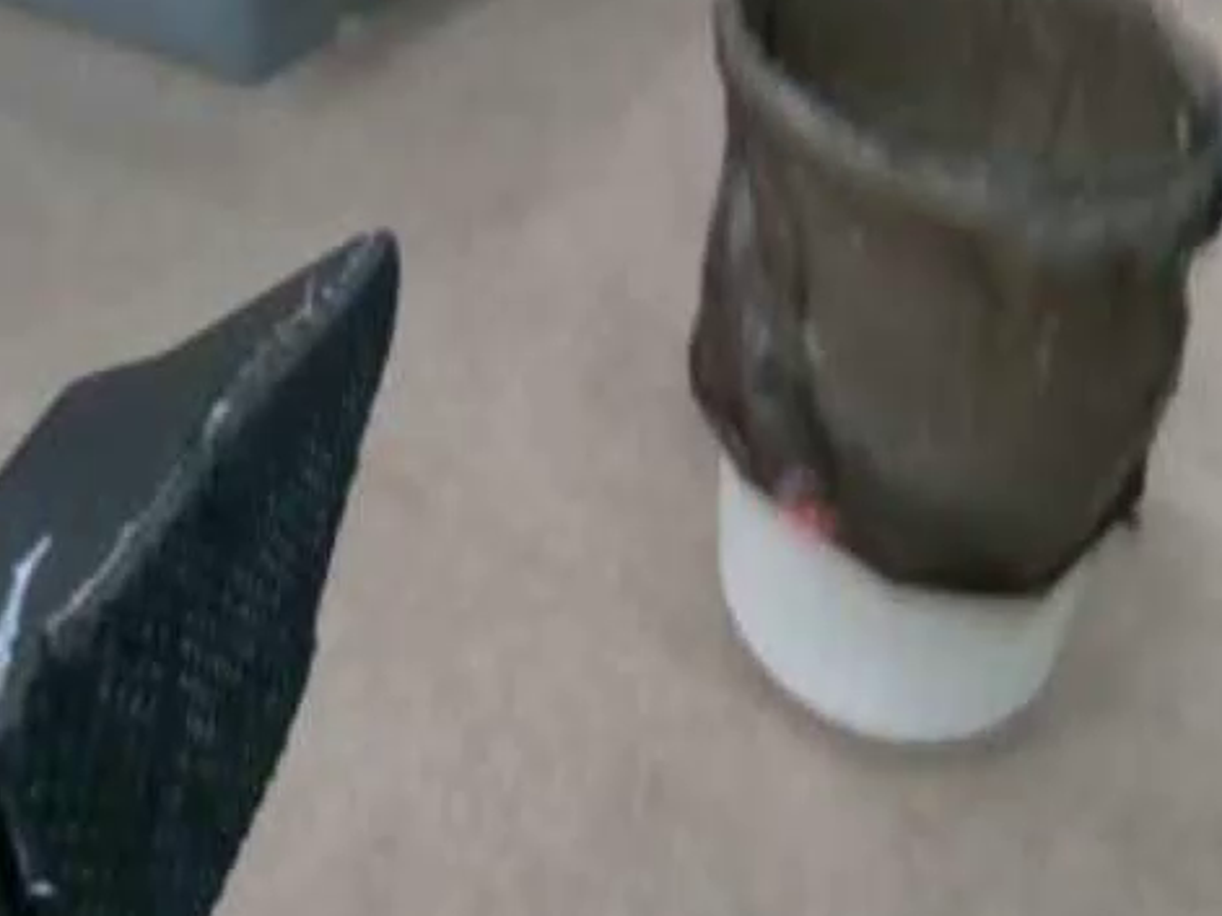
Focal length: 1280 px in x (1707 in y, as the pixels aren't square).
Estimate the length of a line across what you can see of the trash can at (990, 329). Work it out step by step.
Physical size ≈ 21.2 cm
Opposite edges: (698, 309), (1185, 343)
Size in the image = sqrt((1185 - 698)^2 + (343 - 309)^2) = 488 px
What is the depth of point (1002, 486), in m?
0.53
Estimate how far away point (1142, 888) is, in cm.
56.3
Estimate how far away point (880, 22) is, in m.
0.66
